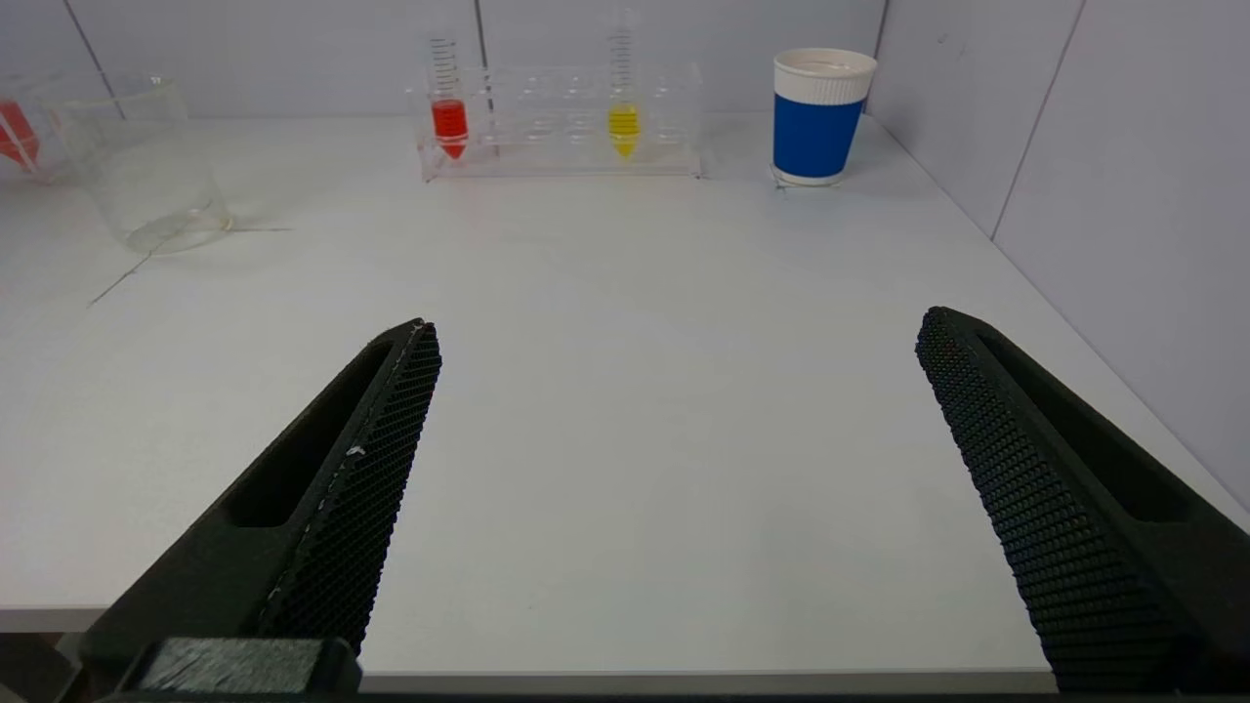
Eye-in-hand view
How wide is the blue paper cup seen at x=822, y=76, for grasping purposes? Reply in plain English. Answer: Just about 0.063 meters.
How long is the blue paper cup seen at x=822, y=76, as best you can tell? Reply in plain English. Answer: It measures roughly 0.111 meters.
